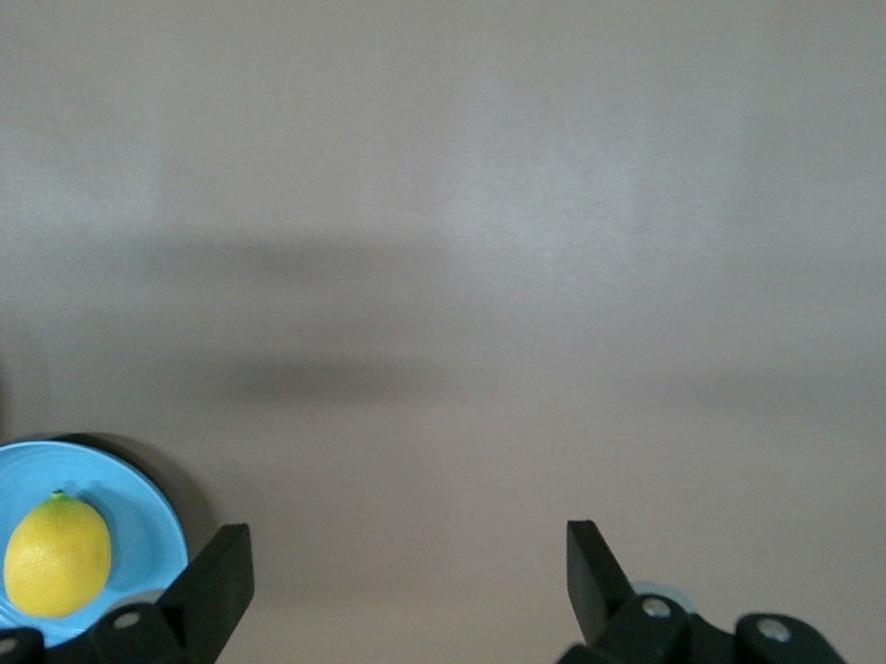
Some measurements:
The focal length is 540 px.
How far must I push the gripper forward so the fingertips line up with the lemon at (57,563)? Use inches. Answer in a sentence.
It's 7.9 inches.
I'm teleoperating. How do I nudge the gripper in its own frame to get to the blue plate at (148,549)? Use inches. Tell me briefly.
Looks like 8.9 inches left, 5.7 inches down and 9.9 inches forward.
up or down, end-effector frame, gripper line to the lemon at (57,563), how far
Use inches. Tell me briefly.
Target offset 5.0 inches down.
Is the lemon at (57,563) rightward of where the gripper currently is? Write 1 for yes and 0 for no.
0
